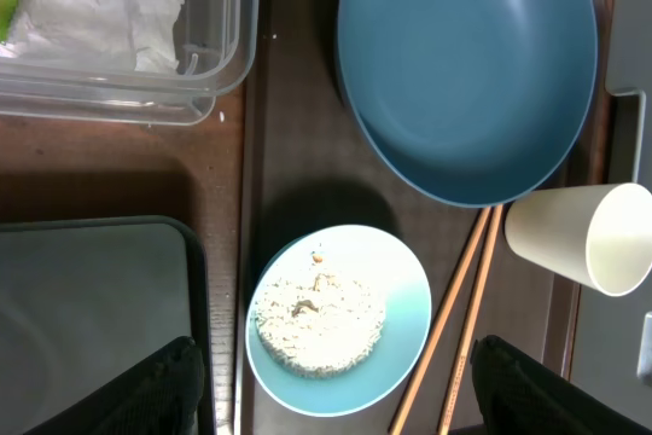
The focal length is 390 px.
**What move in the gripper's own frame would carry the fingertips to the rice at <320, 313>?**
9 millimetres left, 105 millimetres down, 142 millimetres forward

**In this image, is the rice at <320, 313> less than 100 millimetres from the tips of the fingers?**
nope

